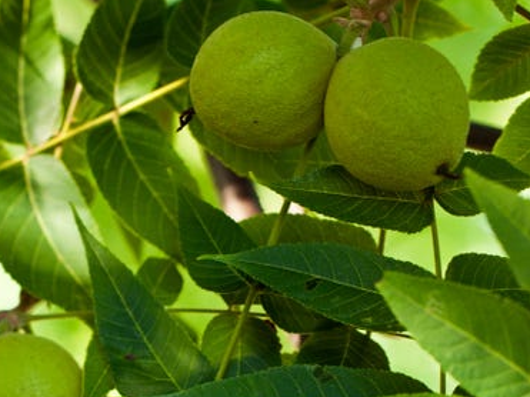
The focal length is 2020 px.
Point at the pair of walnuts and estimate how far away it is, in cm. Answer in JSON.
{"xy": [332, 99], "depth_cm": 72.3}
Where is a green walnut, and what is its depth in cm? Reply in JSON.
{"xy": [396, 114], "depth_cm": 69.8}
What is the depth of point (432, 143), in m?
0.701
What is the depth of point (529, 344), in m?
0.621
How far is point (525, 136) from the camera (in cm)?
80.6
